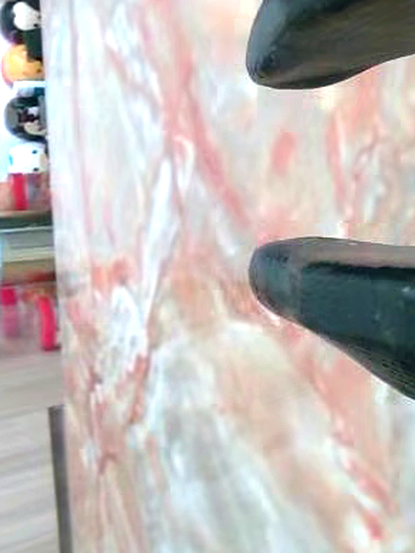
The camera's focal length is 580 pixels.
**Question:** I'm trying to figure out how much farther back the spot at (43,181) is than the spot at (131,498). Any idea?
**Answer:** 68.9 centimeters

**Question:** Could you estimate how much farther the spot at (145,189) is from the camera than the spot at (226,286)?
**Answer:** 10.0 centimeters

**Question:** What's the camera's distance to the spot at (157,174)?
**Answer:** 43.2 centimeters

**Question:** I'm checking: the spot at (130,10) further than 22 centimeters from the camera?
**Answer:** Yes

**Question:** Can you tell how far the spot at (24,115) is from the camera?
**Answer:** 126.7 centimeters

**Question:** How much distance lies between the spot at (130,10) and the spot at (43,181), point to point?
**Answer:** 88.2 centimeters

